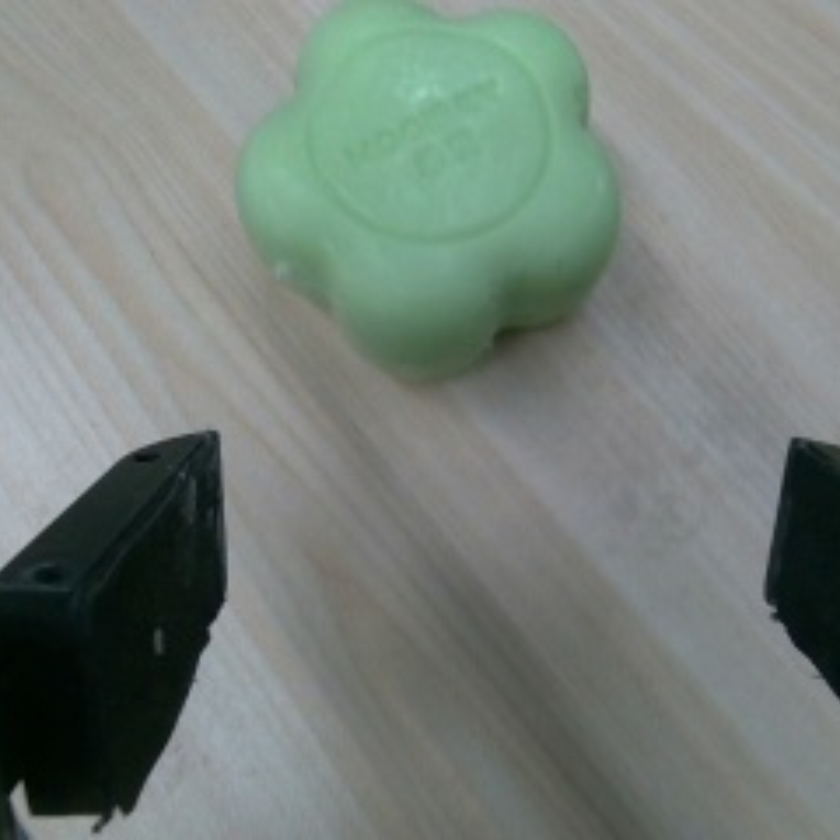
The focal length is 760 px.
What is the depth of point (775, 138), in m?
0.160
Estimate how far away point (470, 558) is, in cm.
14.3
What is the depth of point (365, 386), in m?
0.150
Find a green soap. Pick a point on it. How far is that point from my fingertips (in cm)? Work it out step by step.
Where the fingertips would meet: pixel (482, 463), depth ≈ 11.2 cm
Green soap: pixel (432, 187), depth ≈ 11.8 cm
Ahead = object depth - fingertip depth = 11.8 - 11.2 = 0.6 cm
Right of the fingertips ≈ -0.7 cm
Down from the fingertips ≈ -4.3 cm
Straight-line distance = sqrt(ahead^2 + right^2 + down^2) = sqrt(0.6^2 + (-0.7)^2 + (-4.3)^2) = 4.4 cm
